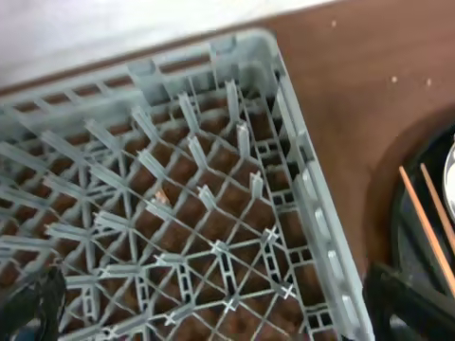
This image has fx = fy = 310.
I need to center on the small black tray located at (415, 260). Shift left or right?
right
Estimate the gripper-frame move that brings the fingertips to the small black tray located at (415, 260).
right: 22.0cm, down: 16.5cm, forward: 18.9cm
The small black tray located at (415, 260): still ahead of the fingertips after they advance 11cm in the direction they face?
yes
